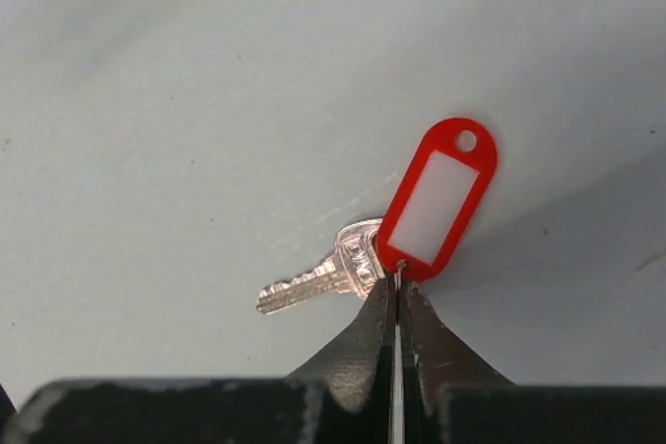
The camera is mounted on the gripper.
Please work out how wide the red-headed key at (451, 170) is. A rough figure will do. 22mm.
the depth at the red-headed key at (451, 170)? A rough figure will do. 147mm.
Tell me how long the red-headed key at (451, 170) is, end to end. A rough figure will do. 45mm.
